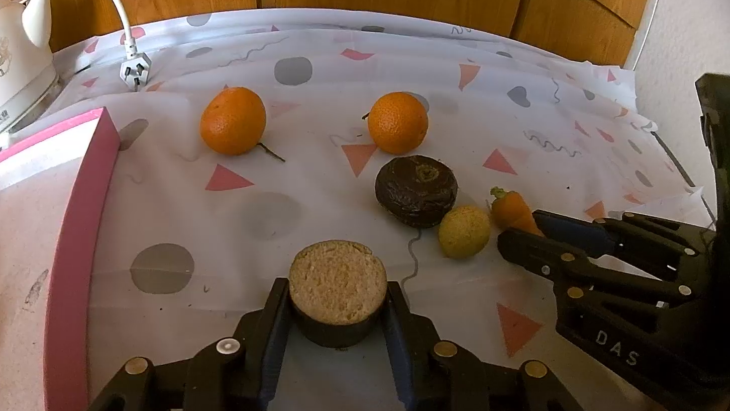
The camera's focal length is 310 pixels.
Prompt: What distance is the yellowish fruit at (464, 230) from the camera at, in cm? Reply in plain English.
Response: The camera sees the yellowish fruit at (464, 230) at a depth of 13.2 cm.

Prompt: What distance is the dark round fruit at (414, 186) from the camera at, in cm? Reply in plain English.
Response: The camera sees the dark round fruit at (414, 186) at a depth of 14.4 cm.

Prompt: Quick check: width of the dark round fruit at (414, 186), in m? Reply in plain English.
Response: The real-world width of the dark round fruit at (414, 186) is close to 0.038 m.

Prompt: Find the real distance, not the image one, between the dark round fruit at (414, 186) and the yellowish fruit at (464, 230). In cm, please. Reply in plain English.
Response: Measured in 3D, the distance from the dark round fruit at (414, 186) to the yellowish fruit at (464, 230) is 3.2 cm.

